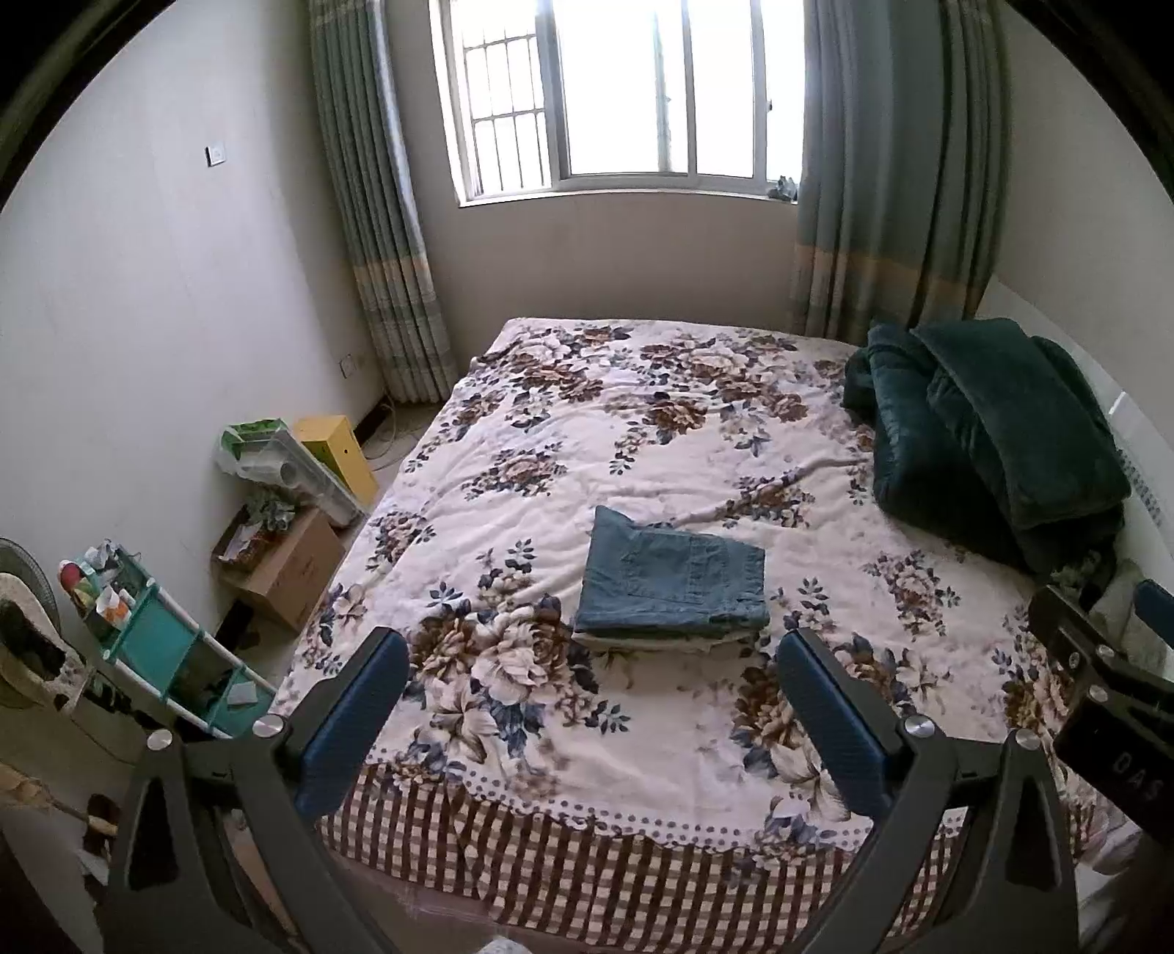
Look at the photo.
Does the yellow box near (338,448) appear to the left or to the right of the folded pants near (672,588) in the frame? Left
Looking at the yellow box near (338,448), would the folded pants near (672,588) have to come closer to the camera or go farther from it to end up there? Farther
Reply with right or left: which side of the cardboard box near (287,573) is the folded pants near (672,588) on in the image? Right
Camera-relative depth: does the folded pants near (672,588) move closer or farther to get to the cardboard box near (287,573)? Farther
